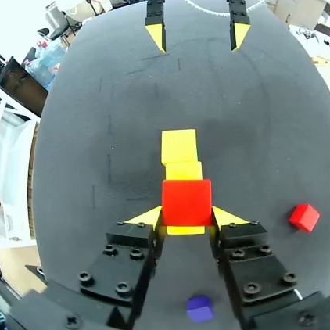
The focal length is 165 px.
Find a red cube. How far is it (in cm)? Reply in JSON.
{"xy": [187, 202], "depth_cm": 10.5}
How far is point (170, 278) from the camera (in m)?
0.178
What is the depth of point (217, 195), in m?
0.213
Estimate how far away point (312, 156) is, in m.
0.219
